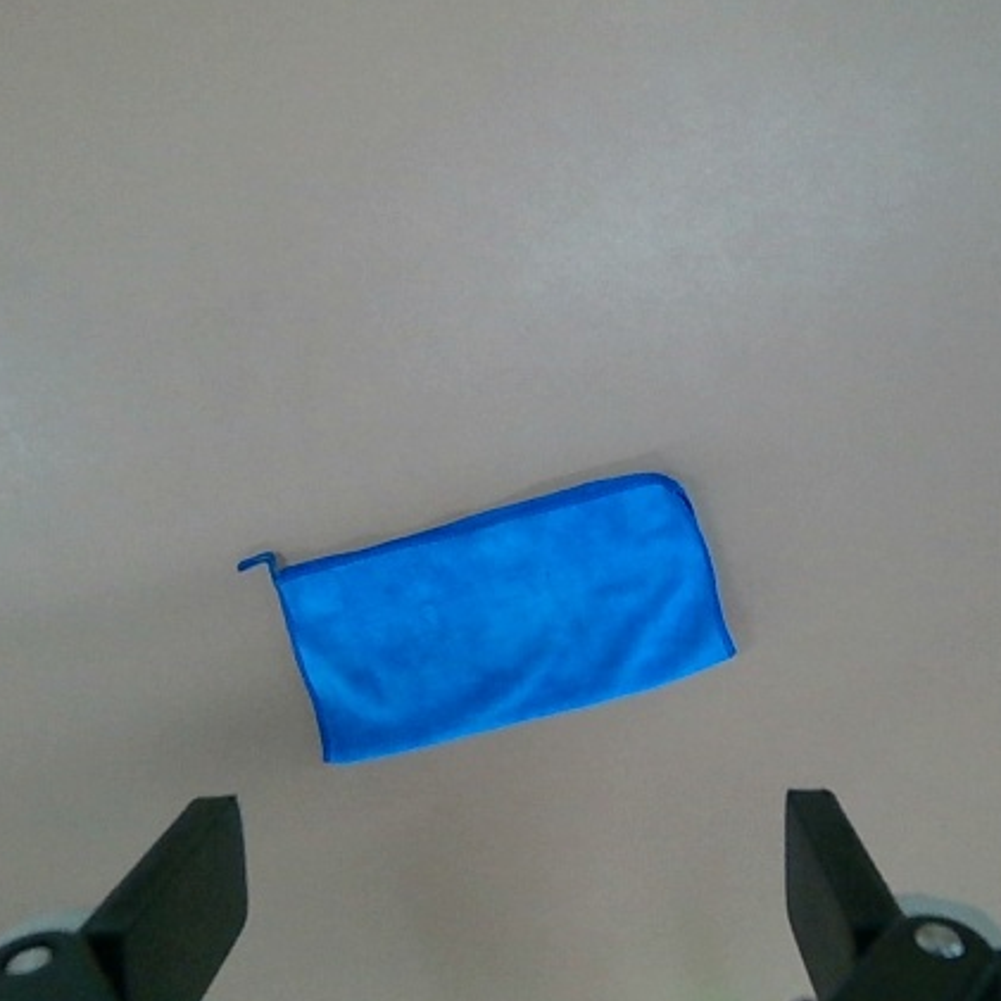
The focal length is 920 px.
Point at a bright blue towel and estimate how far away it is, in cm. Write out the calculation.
Position in the image: (567, 600)
Edges: (298, 661), (709, 560)
Size in the image = √((709 − 298)² + (661 − 560)²) = 423 px
Actual size ≈ 29.5 cm
Depth = focal length × actual size / size in the image = 920 × 29.5 / 423 = 64.2 cm
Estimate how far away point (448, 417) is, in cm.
62.3
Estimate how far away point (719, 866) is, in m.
0.665
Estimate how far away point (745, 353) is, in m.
0.614
